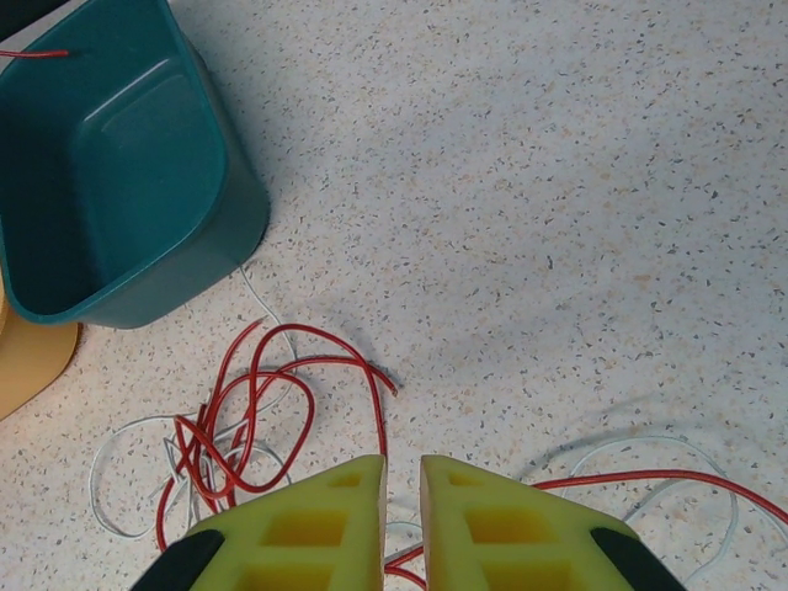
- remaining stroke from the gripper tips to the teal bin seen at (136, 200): 29.3 cm
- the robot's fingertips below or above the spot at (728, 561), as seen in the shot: above
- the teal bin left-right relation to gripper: left
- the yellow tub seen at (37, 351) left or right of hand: left
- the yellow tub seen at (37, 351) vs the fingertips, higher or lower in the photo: higher
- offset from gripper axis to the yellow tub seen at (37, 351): left: 23.3 cm, then down: 9.3 cm
